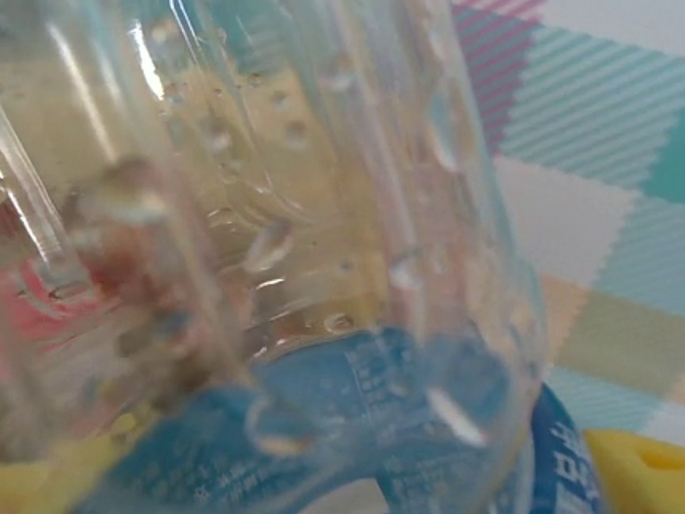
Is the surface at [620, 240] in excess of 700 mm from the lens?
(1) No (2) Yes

1

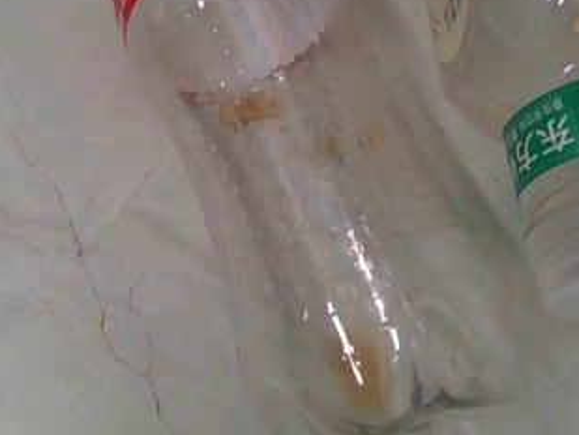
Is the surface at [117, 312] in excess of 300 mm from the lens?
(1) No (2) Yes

1

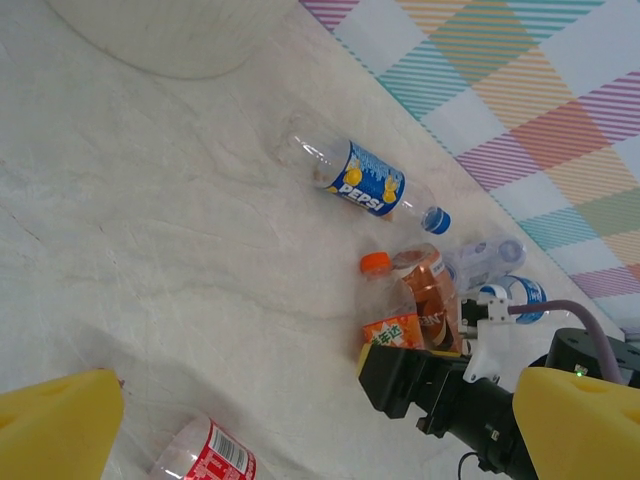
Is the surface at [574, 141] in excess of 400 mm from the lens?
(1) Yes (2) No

1

